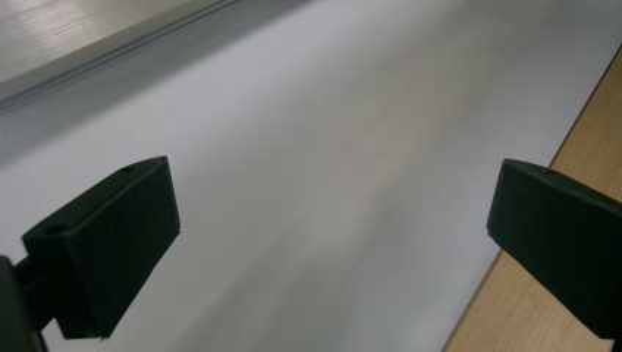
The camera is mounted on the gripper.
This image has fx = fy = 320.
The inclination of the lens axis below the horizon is 56 deg.
